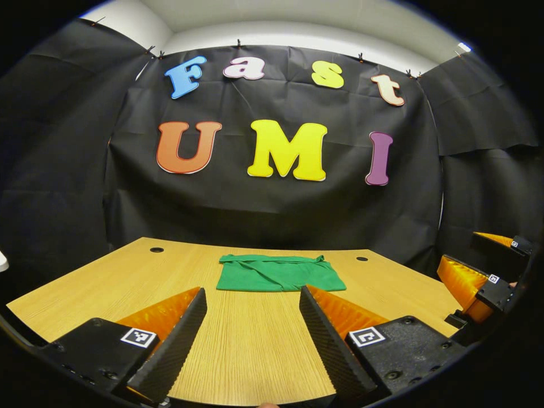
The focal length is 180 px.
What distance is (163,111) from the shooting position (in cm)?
68.5

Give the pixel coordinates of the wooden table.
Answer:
[246,351]

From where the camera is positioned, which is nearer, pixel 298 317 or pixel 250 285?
pixel 298 317

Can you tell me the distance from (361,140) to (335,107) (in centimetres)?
23.3

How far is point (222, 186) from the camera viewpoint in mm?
766

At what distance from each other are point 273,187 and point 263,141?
0.773ft

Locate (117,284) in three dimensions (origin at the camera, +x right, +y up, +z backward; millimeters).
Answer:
(-378, -229, -281)

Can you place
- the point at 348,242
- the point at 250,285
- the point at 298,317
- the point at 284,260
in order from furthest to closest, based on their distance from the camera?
the point at 348,242 → the point at 284,260 → the point at 250,285 → the point at 298,317

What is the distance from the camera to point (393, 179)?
0.756 m

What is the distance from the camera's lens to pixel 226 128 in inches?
29.25

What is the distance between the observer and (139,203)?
714 mm

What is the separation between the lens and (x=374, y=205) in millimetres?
802

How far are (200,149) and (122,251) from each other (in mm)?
588

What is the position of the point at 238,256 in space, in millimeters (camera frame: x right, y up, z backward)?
(-115, -209, -596)

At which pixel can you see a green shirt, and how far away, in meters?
[280, 273], 0.496 meters

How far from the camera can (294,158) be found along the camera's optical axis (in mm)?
787

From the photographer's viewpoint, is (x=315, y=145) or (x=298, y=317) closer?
(x=298, y=317)

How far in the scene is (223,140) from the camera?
74.7 centimetres

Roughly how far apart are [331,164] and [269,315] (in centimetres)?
74.1
